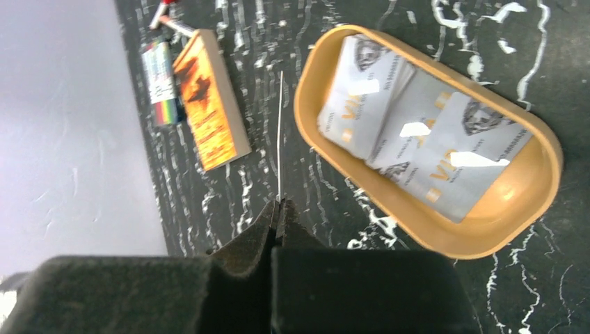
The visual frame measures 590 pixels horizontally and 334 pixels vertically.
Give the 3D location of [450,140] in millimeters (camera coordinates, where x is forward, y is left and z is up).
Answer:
(214, -111, 21)

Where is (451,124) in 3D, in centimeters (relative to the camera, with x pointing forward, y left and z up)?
(21.1, -11.0, 3.2)

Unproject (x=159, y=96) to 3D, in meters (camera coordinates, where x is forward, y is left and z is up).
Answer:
(0.545, 0.247, 0.134)

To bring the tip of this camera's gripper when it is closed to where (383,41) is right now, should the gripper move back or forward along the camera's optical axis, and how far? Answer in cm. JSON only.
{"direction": "forward", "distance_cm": 5.1}

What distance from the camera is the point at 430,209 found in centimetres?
23.6

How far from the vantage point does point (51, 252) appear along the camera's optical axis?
623 mm

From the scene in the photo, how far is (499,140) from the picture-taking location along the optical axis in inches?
7.70

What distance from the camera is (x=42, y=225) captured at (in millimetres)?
610

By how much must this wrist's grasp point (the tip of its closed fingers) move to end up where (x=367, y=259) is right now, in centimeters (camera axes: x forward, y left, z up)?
(-11.6, -1.6, 0.8)

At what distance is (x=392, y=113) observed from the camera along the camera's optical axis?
0.23m

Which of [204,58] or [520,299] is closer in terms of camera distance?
[520,299]

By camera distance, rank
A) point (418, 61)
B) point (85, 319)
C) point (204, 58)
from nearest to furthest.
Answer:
point (85, 319), point (418, 61), point (204, 58)

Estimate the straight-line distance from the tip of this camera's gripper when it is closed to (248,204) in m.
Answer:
0.30

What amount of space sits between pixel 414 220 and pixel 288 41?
0.718 feet

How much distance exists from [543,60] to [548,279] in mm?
142

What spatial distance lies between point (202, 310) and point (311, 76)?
240 mm

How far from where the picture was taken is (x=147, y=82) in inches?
24.02

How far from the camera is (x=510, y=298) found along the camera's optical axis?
0.715ft

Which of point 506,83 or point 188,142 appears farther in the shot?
point 188,142

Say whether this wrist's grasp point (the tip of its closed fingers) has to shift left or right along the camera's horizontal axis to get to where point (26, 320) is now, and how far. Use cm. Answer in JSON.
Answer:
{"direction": "left", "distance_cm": 1.8}

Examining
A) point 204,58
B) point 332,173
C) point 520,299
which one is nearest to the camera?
point 520,299

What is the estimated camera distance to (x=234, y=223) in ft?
1.58

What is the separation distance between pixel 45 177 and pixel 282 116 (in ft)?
1.86

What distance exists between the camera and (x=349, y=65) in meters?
0.24

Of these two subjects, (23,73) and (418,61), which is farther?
(23,73)

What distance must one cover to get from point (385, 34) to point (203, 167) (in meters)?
0.38

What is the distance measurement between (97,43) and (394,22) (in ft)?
2.25
